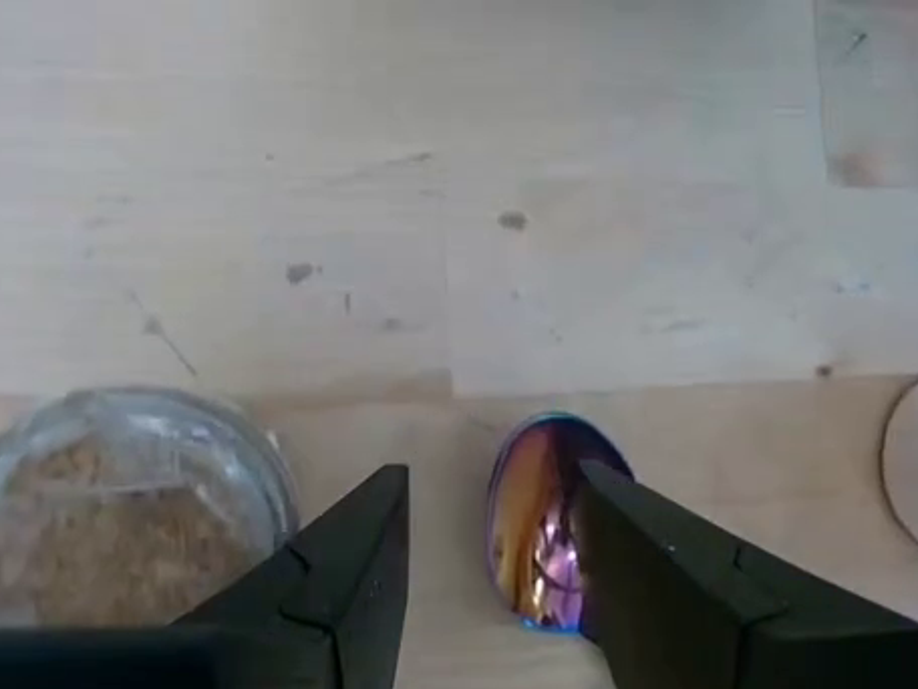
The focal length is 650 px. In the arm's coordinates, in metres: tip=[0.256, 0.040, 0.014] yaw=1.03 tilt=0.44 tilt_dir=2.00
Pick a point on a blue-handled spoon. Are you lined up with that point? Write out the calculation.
Blue-handled spoon: at (536, 528)
Going straight down, the gripper lands at: (444, 465)
Gap right in the picture: about 0.011 m
Gap up in the picture: about -0.009 m
Picture right, in the arm's axes = (cos(yaw), sin(yaw)) = (cos(1.03), sin(1.03)) = (0.515, 0.857)
Picture up, in the arm's axes = (-sin(yaw), cos(yaw)) = (-0.857, 0.515)
Move = gap right * picture right + gap up * picture up = 0.011 * (0.515, 0.857) + (-0.009) * (-0.857, 0.515) = (0.013, 0.005) m
Target = tip + move = (0.256, 0.040) + (0.013, 0.005) = (0.269, 0.045) m
Distance to move = sqrt(0.013^2 + 0.005^2) = 0.014 m
Lined up (within 0.02 m)? 0.014 < 0.02, so yes
